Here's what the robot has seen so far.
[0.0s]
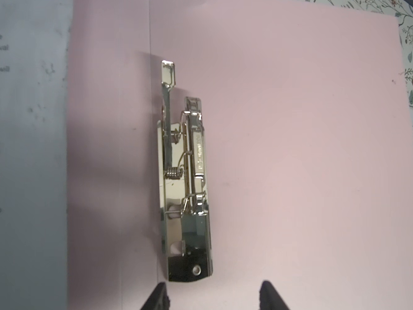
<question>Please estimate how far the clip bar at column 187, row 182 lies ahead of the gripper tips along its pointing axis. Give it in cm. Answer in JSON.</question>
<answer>{"estimate_cm": 5.6}</answer>
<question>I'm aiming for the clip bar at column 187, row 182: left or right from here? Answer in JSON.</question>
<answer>{"estimate": "left"}</answer>
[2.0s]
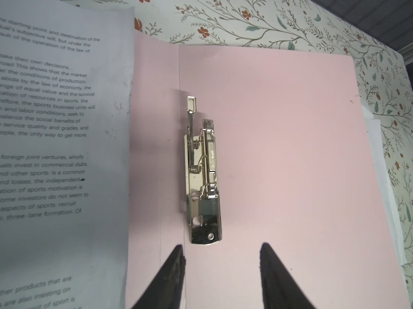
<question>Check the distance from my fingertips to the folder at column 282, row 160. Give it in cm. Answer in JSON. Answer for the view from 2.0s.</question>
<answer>{"estimate_cm": 13.4}</answer>
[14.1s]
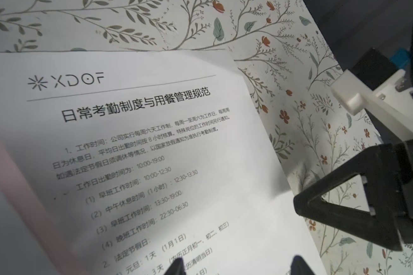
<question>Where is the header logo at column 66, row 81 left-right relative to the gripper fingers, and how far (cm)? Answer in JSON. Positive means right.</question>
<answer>{"right_cm": -12.0}</answer>
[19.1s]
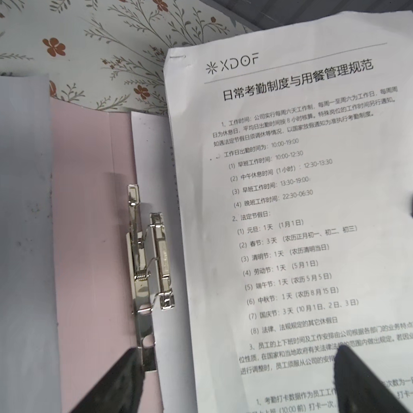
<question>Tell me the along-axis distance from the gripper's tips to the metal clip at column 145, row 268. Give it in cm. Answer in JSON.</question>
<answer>{"estimate_cm": 10.5}</answer>
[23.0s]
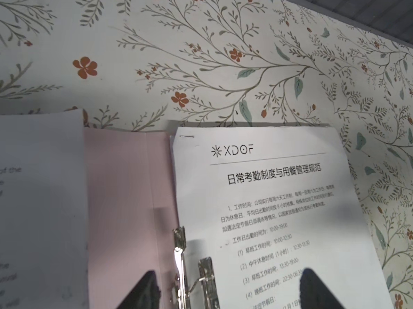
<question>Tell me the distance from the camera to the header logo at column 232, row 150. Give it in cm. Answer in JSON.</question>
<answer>{"estimate_cm": 21.1}</answer>
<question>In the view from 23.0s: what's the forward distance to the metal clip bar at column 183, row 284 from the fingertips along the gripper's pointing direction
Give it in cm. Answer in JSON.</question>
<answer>{"estimate_cm": 4.3}</answer>
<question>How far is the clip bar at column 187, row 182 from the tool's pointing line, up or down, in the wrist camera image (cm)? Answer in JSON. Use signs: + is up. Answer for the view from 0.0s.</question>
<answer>{"up_cm": 2.4}</answer>
